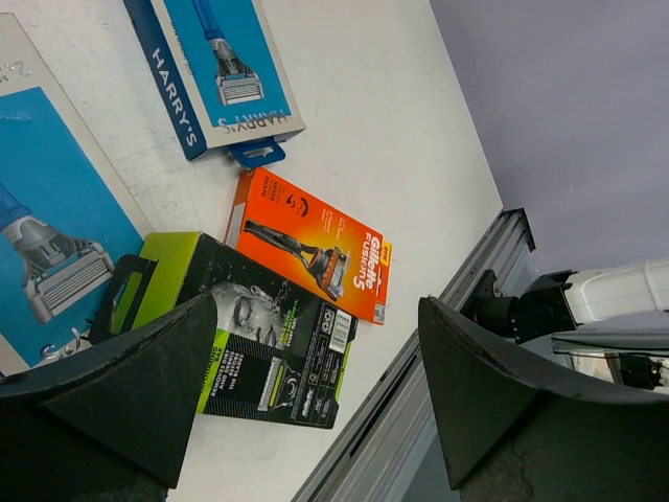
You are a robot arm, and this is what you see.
**Question:** Under 60 cm from the camera, the surface at (99, 174)?
**Answer:** yes

**Question:** nearer the camera? the surface at (169, 373) or the surface at (59, 203)
**Answer:** The surface at (169, 373) is closest.

**Question:** what is distance between the surface at (59, 203) and the surface at (172, 71)
Roughly is fine.
**Answer:** Roughly 13 cm.

**Question:** Along the viewing direction, how far away is the surface at (172, 71)? Roughly is fine.
**Answer:** The camera is 30 cm from the surface at (172, 71).

